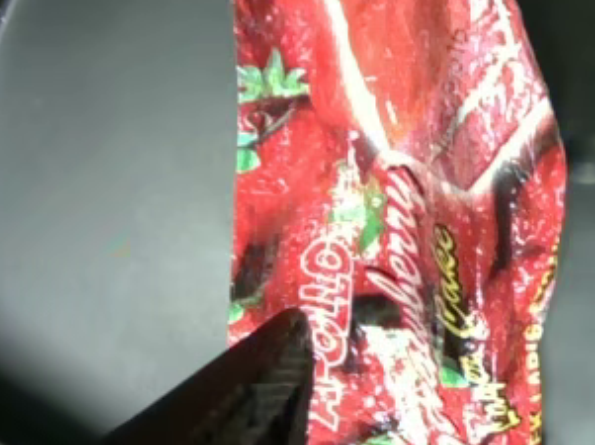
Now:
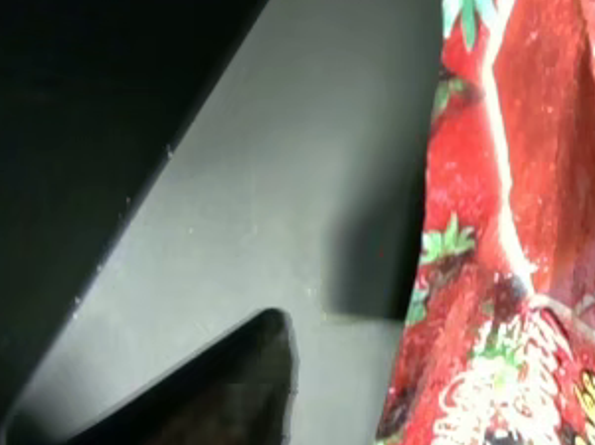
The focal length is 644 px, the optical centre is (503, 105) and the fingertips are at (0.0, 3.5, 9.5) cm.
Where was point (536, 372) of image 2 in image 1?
[398, 234]
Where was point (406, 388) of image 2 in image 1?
[253, 245]
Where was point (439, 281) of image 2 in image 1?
[269, 126]
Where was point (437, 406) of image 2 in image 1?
[300, 270]
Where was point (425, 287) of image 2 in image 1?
[252, 131]
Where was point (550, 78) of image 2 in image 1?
out of view
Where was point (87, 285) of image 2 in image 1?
out of view
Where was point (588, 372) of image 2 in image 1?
[439, 226]
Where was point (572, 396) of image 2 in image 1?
[428, 253]
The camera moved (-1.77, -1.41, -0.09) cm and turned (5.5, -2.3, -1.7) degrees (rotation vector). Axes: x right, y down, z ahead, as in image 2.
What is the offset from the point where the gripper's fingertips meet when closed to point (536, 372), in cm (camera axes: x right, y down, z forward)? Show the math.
In image 1: (398, 234)
Lens distortion: small
Without the rotation = (398, 234) rotated by (-5.5, 2.3, 1.7) degrees = (417, 296)
Parallax in x = 417 - 536 = -119 px
Pixels from centre = 417 - 503 = -86 px
Depth = (focal length · move right - pixels from centre · move ahead) / parallax = (644 · (-1.77) - (-86) · (-0.09)) / (-119) = (-1139.88 - 7.74) / (-119) = -1147.62 / (-119) = 9.6 cm
Right of the camera = (x - centre x) · depth / focal length = (536 - 503) · 9.6 / 644 = 0.5 cm
Down from the camera = (y - centre y) · depth / focal length = (372 - 105) · 9.6 / 644 = 4.0 cm
From the fingertips = (right, down, depth) - fingertips = (0.5, 4.0, 9.6) - (0.0, 3.5, 9.5) = (0.5, 0.5, 0.1) cm
If I closed now, would that point be between the fingertips? yes
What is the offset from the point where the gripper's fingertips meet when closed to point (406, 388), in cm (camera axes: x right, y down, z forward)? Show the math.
In image 1: (253, 245)
Lens distortion: small
Without the rotation = (253, 245) rotated by (-5.5, 2.3, 1.7) degrees = (271, 301)
Parallax in x = 271 - 406 = -135 px
Pixels from centre = 271 - 503 = -232 px
Depth = (focal length · move right - pixels from centre · move ahead) / parallax = (644 · (-1.77) - (-232) · (-0.09)) / (-135) = (-1139.88 - 20.88) / (-135) = -1160.76 / (-135) = 8.6 cm
Right of the camera = (x - centre x) · depth / focal length = (406 - 503) · 8.6 / 644 = -1.3 cm
Down from the camera = (y - centre y) · depth / focal length = (388 - 105) · 8.6 / 644 = 3.8 cm
From the fingertips = (right, down, depth) - fingertips = (-1.3, 3.8, 8.6) - (0.0, 3.5, 9.5) = (-1.3, 0.3, -0.9) cm
If I closed now, would that point be between the fingertips? yes
